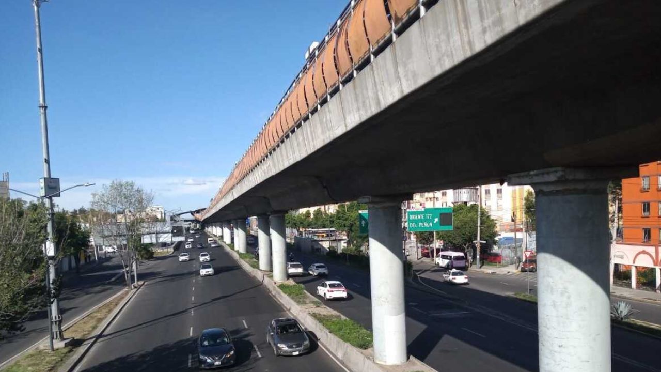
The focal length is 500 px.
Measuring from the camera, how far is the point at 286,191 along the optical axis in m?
30.1

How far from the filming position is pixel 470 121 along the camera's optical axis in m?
10.1

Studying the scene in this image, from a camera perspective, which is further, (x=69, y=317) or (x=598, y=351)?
(x=69, y=317)

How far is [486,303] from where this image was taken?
31766 mm

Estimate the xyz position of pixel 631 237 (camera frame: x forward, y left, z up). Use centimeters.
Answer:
(3994, -2387, -412)

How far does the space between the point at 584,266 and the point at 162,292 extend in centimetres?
3560

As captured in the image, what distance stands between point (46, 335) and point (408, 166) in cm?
2105

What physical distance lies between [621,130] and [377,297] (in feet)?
34.8

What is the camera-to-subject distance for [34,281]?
12844 mm

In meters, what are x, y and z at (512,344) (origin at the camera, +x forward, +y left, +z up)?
(20.23, -7.30, -6.36)

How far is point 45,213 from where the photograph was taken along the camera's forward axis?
15.4 metres

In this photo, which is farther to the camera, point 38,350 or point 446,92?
point 38,350

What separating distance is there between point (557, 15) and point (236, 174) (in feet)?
116

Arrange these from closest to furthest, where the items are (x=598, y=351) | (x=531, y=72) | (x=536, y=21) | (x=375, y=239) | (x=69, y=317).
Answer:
(x=536, y=21) → (x=531, y=72) → (x=598, y=351) → (x=375, y=239) → (x=69, y=317)

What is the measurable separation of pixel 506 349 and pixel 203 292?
2504 centimetres

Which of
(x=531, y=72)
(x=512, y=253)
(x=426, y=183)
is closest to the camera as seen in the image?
(x=531, y=72)

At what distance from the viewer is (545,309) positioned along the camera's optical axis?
9391mm

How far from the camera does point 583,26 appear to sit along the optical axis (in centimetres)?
526

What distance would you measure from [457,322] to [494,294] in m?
12.7

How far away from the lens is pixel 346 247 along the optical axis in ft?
247

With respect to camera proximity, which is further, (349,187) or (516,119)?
(349,187)

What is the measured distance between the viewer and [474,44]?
237 inches

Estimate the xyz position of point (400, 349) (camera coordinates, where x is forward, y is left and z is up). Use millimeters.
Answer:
(16047, -2247, -5194)
